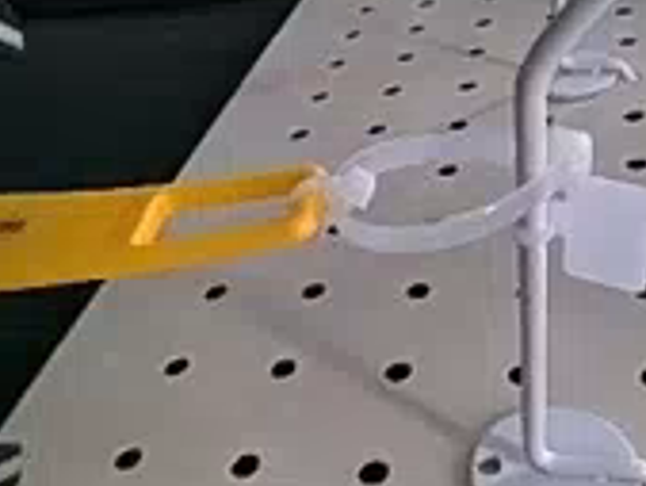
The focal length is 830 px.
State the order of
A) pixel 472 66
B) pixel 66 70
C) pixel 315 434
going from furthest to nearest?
pixel 66 70, pixel 472 66, pixel 315 434

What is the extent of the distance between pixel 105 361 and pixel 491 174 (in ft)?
0.411

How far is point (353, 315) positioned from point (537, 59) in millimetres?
120

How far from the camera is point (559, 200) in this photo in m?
0.117

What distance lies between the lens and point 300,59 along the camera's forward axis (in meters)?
0.356

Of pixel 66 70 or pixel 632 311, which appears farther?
pixel 66 70

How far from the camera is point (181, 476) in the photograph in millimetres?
183

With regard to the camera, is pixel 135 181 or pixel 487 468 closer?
pixel 487 468

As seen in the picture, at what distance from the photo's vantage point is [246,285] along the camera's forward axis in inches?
9.24

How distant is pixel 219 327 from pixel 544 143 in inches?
5.08

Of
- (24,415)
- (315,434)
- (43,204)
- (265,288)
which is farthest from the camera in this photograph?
(265,288)

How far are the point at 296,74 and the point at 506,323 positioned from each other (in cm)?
17.8

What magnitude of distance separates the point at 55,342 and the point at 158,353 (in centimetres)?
5.8

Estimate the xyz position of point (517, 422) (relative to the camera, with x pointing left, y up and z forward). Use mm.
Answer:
(-41, -38, 171)

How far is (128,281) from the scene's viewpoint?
248 mm

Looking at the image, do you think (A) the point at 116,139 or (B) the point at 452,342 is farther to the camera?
(A) the point at 116,139

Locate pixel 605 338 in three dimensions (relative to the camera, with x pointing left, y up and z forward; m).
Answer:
(-0.066, -0.022, 0.188)

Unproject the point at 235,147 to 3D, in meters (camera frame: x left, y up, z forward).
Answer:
(0.031, 0.035, 0.303)

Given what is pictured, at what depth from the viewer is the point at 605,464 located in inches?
6.12

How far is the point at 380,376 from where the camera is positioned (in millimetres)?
194

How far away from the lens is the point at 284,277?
0.768 feet

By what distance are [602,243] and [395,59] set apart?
229mm

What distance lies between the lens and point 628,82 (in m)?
0.282
